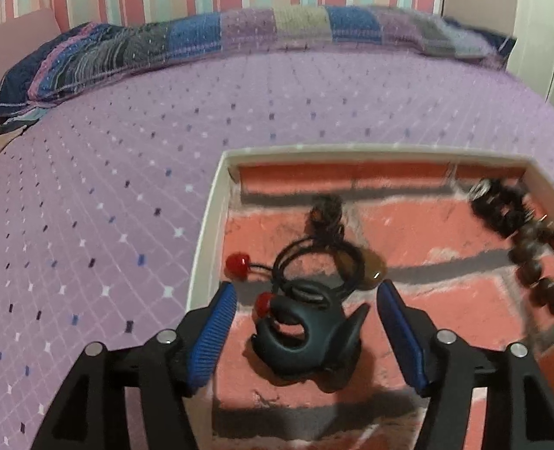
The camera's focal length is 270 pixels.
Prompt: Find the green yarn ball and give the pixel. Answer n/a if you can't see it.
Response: n/a

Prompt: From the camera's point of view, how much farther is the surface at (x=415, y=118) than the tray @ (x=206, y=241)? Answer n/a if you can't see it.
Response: ~15.9 cm

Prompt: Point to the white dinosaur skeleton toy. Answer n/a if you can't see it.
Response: n/a

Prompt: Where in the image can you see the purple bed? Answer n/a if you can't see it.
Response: (x=108, y=171)

